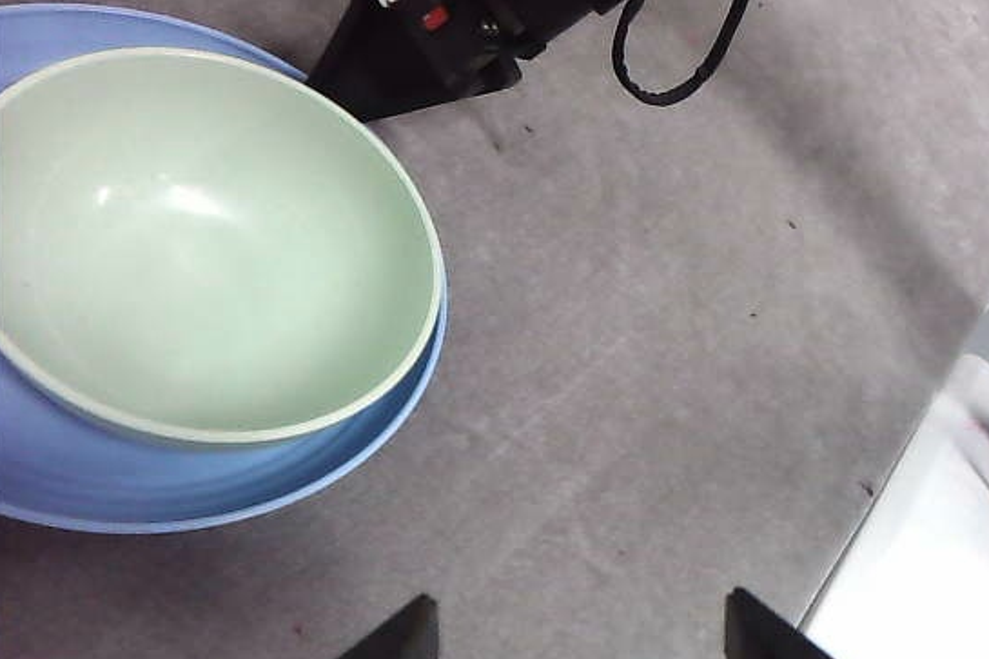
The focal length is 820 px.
Please report the up or down distance, in the wrist camera image, between the gripper's pointing line and the bowl seen at 193,236. Report lengths in cm.
Up: 3 centimetres

Does the bowl seen at 193,236 appear on the right-hand side relative to the gripper? (Y/N)
N

How far past the fingertips, in the pointing direction, is the bowl seen at 193,236, in cm?
19 centimetres

